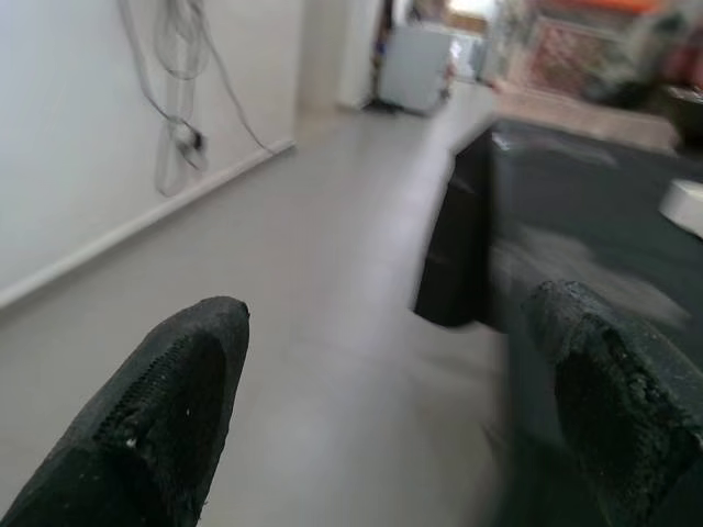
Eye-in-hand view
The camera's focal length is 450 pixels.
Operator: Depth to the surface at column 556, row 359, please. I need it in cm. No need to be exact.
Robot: About 9 cm.
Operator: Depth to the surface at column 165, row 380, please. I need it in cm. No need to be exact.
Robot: About 7 cm.
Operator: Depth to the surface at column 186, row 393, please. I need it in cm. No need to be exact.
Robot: About 7 cm.
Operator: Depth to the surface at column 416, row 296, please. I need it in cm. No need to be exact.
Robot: About 110 cm.
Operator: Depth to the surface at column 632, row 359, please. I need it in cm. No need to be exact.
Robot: About 7 cm.
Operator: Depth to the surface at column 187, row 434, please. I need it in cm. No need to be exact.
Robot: About 7 cm.
